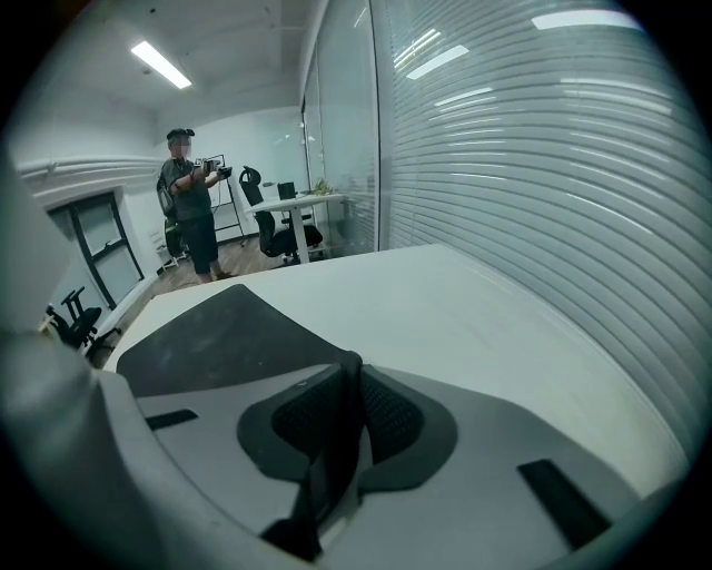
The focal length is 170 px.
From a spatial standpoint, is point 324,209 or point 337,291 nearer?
point 337,291

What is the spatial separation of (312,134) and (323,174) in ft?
2.706

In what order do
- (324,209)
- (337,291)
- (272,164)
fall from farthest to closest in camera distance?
(272,164) > (324,209) > (337,291)

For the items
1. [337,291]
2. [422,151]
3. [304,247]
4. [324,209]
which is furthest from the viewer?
[324,209]

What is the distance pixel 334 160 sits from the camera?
3.552 feet

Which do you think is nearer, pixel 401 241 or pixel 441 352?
pixel 441 352

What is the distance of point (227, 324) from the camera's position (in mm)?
148

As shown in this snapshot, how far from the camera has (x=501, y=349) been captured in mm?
136

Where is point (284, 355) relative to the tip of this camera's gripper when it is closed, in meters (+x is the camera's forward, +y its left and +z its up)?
(0.023, 0.053, -0.008)

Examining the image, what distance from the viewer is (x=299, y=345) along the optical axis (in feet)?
0.443

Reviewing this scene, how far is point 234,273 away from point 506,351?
8.633 feet

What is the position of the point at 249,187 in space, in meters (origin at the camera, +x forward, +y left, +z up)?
(1.220, 0.922, 0.838)

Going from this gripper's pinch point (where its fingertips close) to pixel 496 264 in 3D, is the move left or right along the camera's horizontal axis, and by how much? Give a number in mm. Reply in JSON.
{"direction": "right", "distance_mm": 275}

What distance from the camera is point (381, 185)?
22.97 inches

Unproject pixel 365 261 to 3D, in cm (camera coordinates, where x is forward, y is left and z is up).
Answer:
(30.7, -1.9, 4.1)

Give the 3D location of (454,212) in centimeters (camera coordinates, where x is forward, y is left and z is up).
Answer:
(33.3, -22.5, 16.1)

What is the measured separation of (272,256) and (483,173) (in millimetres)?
1710

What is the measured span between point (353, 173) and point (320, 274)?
78.5 cm

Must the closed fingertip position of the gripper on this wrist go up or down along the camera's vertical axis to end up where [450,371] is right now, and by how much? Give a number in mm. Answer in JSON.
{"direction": "down", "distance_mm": 24}

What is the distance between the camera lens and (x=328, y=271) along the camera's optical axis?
0.917 ft

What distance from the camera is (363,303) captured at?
20.8 centimetres

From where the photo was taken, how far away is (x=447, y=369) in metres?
0.128

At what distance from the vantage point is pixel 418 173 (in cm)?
40.0

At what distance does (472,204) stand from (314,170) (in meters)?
2.310

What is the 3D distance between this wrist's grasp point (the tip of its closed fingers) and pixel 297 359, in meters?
0.046

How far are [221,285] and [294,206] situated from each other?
2.923ft

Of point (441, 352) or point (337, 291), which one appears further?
point (337, 291)
